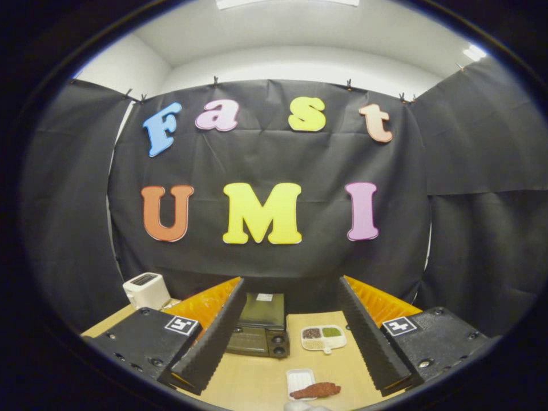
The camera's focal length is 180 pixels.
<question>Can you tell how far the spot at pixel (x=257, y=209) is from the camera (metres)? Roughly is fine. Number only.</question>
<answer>0.80</answer>
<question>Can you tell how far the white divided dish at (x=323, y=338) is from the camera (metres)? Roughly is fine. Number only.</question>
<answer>0.46</answer>
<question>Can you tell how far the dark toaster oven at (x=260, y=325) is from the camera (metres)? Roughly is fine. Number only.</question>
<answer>0.37</answer>
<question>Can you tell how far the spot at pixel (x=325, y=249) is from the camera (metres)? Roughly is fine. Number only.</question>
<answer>0.75</answer>
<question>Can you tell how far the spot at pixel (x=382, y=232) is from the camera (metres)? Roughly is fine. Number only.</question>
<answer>0.74</answer>
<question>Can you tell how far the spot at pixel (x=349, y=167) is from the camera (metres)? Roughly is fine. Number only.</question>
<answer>0.78</answer>
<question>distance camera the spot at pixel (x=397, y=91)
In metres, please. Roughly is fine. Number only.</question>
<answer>0.78</answer>
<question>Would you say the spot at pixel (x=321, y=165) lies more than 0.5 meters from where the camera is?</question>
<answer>Yes</answer>
